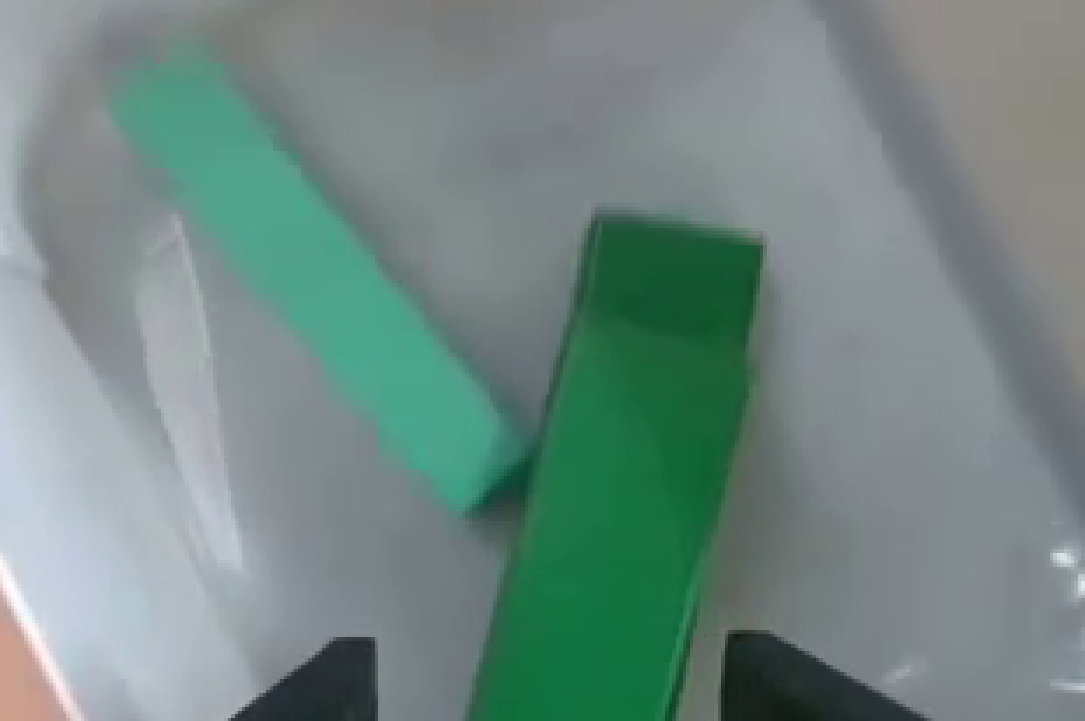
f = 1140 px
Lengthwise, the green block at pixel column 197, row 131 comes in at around 7 cm.
